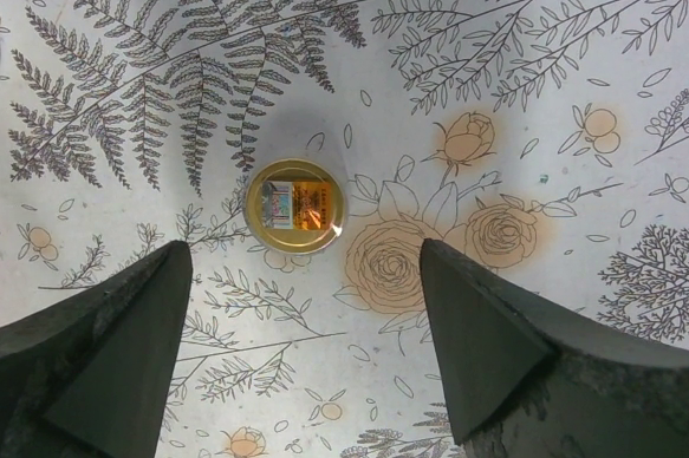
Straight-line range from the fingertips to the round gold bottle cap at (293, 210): thirty-eight millimetres.
